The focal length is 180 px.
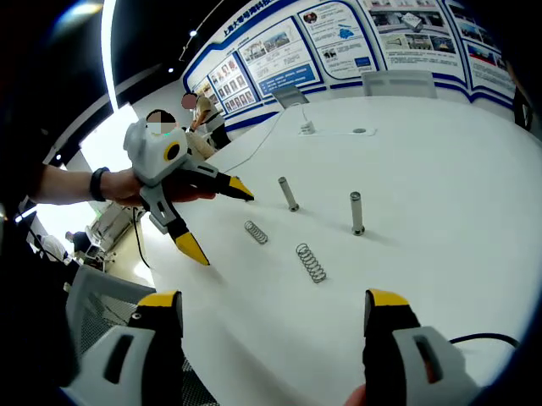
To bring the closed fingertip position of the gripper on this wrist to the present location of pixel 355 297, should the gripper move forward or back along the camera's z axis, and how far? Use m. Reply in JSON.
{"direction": "forward", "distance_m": 0.022}

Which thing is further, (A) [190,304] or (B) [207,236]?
(B) [207,236]

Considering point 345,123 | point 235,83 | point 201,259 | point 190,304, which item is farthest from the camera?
point 235,83

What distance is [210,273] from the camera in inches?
9.75

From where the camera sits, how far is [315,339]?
131mm

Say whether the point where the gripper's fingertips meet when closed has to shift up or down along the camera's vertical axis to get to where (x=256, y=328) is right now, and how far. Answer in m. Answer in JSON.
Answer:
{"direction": "down", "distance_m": 0.066}

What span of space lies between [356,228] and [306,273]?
0.264 feet

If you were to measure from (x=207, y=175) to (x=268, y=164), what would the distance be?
238 mm

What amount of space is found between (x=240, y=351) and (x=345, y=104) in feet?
3.143

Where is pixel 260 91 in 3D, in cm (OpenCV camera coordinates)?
(-23.0, -194.7, 247.7)

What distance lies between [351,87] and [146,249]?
235.5 centimetres

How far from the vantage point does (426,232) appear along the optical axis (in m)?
0.155

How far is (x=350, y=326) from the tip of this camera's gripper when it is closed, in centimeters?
8.0

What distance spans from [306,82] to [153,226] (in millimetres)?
2404

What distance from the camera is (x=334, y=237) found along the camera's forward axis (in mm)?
213

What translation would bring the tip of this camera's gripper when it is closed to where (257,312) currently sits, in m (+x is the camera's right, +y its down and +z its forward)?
(-0.022, 0.053, 0.049)

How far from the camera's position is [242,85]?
2570mm

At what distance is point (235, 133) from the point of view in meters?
3.754

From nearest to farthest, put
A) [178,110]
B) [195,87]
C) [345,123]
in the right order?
[345,123], [195,87], [178,110]

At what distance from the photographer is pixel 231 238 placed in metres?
0.292

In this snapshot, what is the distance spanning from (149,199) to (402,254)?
1.013 feet

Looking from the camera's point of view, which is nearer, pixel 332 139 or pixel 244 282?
pixel 244 282

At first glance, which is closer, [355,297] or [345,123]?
[355,297]

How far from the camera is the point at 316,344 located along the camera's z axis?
12.6 cm

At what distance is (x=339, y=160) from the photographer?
0.346 meters

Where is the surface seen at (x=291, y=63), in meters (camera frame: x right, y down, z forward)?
(0.232, -1.961, 1.780)

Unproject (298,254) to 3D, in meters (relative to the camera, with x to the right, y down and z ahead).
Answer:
(0.029, 0.054, 0.211)
